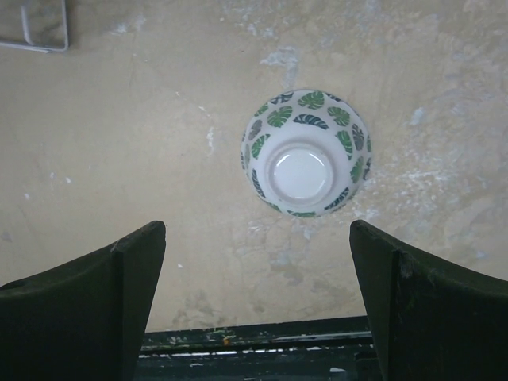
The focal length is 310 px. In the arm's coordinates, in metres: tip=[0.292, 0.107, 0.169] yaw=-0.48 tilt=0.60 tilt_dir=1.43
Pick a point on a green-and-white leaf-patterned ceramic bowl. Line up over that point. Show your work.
Green-and-white leaf-patterned ceramic bowl: at (305, 155)
Spot straight below the gripper: (288, 171)
Error right in the image ≈ 0.013 m
Error up in the image ≈ 0.014 m
Image right, in the arm's axes = (cos(yaw), sin(yaw)) = (cos(-0.48), sin(-0.48)) = (0.887, -0.462)
Image up, in the arm's axes = (-sin(yaw), cos(yaw)) = (0.462, 0.887)
Move = error right × image right + error up × image up = 0.013 × (0.887, -0.462) + 0.014 × (0.462, 0.887) = (0.018, 0.006) m
Goal = tip + move = (0.292, 0.107) + (0.018, 0.006) = (0.310, 0.113) m
Distance to move = √(0.018² + 0.006²) = 0.019 m
Lined up before moving (within 0.02 m)? 0.019 < 0.02, so yes
